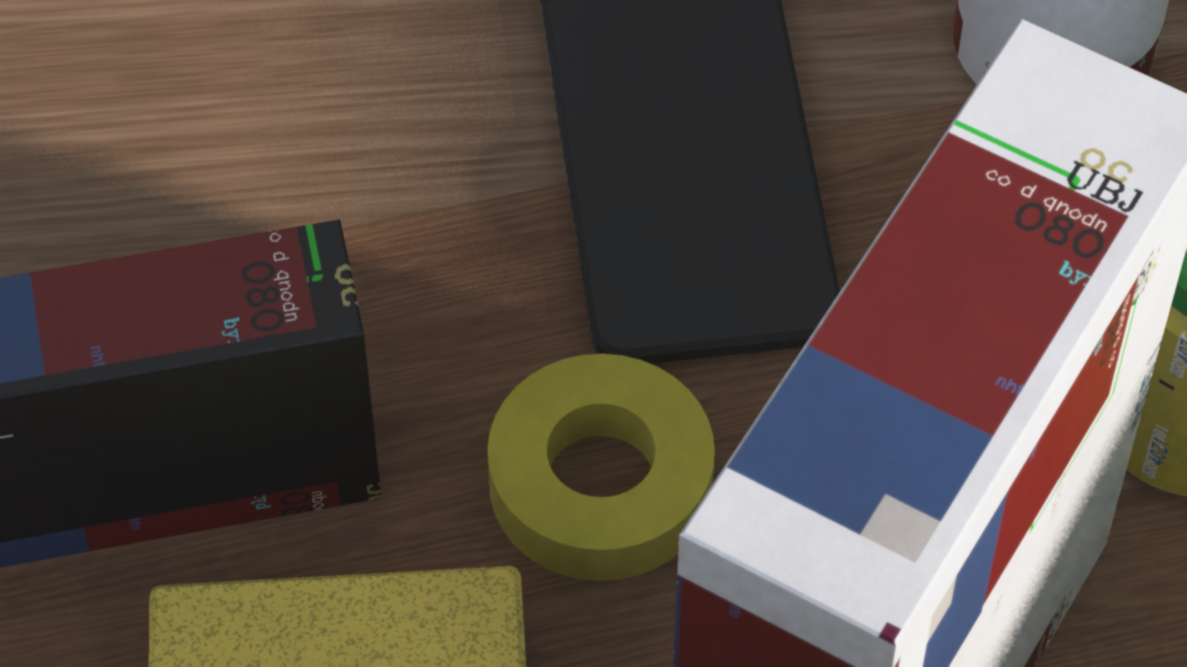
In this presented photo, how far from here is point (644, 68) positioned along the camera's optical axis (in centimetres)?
107.6

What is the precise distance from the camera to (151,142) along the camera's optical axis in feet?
3.515

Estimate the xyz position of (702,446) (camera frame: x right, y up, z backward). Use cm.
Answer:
(3.2, -3.3, -98.8)

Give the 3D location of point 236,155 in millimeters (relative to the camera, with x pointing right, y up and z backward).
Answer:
(-114, 57, -1069)

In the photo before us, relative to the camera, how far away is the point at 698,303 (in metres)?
1.028

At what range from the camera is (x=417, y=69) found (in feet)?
3.567

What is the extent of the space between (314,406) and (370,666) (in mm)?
76

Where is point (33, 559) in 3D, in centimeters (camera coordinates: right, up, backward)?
(-16.5, -6.6, -98.7)

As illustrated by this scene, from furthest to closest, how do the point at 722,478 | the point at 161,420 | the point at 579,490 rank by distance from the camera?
the point at 579,490 → the point at 161,420 → the point at 722,478

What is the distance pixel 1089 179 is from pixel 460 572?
0.782 ft

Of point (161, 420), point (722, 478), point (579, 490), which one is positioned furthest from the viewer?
point (579, 490)

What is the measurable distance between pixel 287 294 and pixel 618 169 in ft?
0.529

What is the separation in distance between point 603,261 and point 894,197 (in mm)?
97

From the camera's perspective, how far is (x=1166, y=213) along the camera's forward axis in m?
0.801

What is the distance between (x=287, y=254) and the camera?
93.6 centimetres

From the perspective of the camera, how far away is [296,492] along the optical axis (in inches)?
38.83

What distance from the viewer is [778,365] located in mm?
1026

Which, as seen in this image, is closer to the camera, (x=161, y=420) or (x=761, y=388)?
(x=161, y=420)

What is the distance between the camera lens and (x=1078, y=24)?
3.376ft

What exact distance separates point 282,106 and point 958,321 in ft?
1.189

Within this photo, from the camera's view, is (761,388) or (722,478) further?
(761,388)

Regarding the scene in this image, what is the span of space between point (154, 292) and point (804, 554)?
25.9cm
